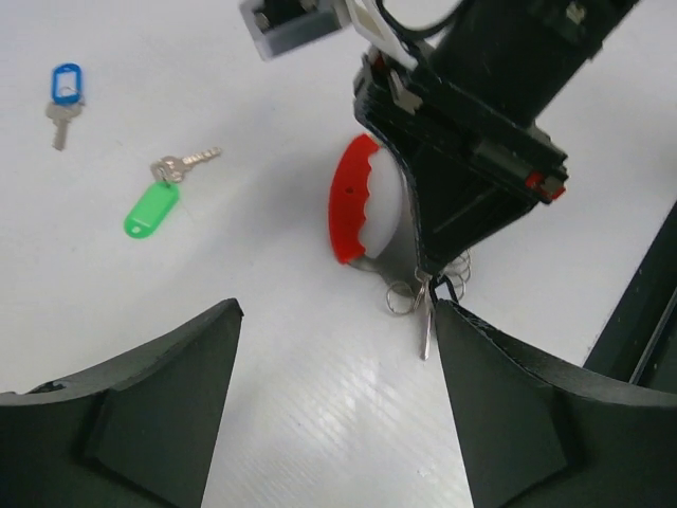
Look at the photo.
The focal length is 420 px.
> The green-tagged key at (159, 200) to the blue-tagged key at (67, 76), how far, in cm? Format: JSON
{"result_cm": 15.5}
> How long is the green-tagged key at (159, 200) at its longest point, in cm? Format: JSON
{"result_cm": 4.8}
